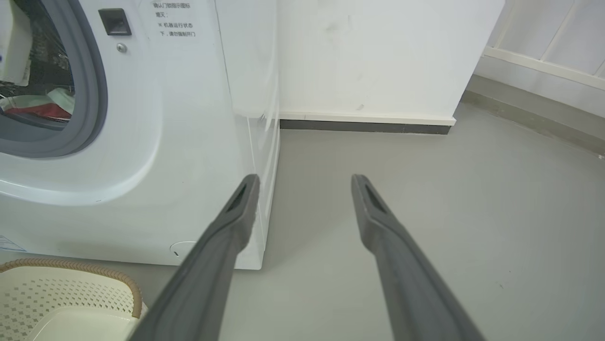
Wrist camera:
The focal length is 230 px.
Between the grey door gasket at column 91, row 94 and the dark skirting at column 363, row 127, the object deeper in the scene is the dark skirting.
Of the spot at pixel column 307, row 122 and the spot at pixel column 232, row 147, the one sitting further away is the spot at pixel column 307, row 122.
Seen from the camera, the spot at pixel column 187, row 68 lies at a depth of 21.0 cm.
By my estimate, the spot at pixel column 408, row 258 is 7.0 cm from the camera.
Between the spot at pixel column 381, row 22 and the spot at pixel column 139, row 150, the more distant from the lens is the spot at pixel column 381, row 22.
The camera is separated from the spot at pixel column 333, row 60 by 76.2 cm.
